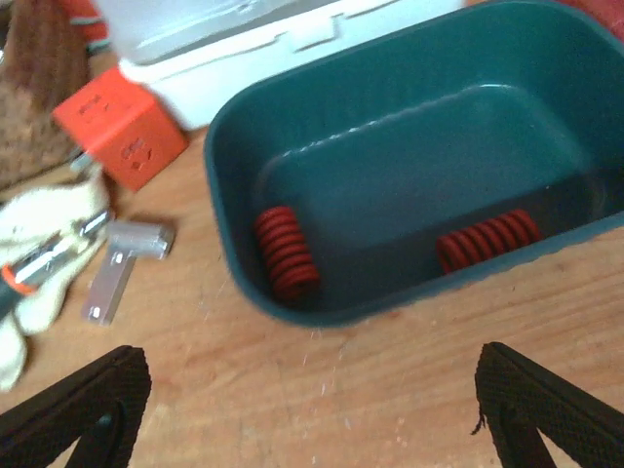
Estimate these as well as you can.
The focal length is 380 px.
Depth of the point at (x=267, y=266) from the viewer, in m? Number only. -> 0.23
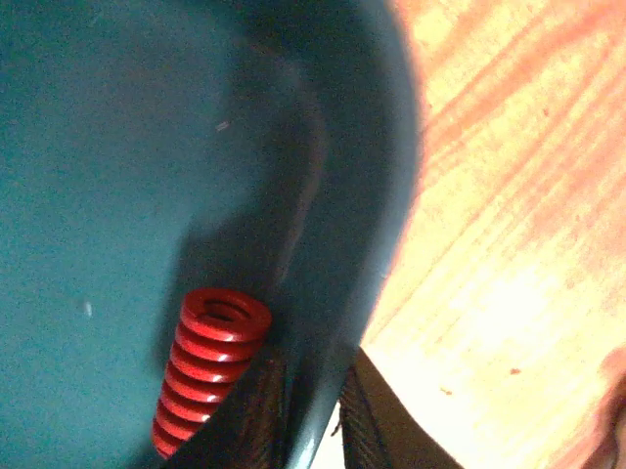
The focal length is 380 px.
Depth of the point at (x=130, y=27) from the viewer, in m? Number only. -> 0.12
